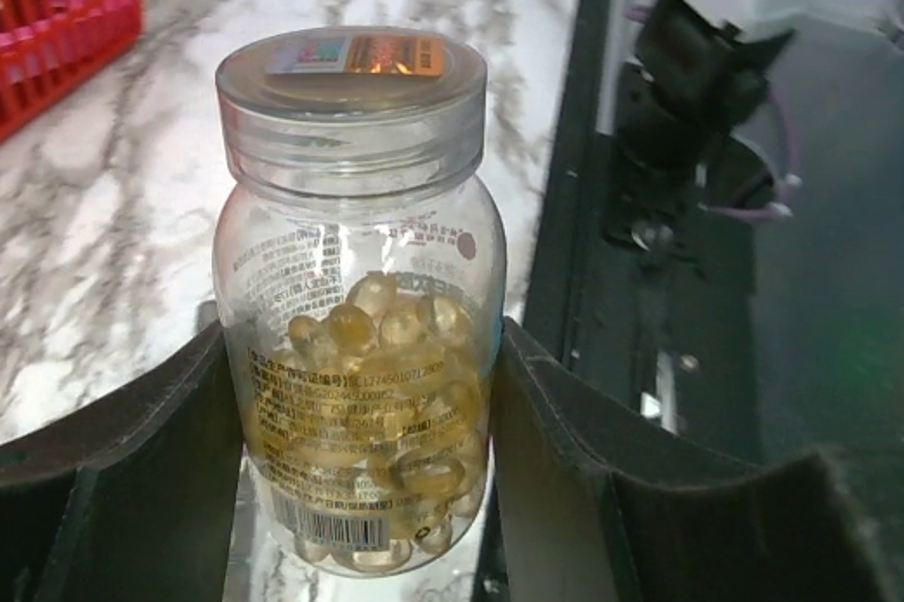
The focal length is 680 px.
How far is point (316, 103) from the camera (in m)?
0.09
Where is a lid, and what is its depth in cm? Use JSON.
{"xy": [344, 110], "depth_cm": 8.6}
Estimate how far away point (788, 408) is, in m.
0.43
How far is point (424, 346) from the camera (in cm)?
10.4
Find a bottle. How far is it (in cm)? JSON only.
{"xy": [363, 252], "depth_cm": 9.6}
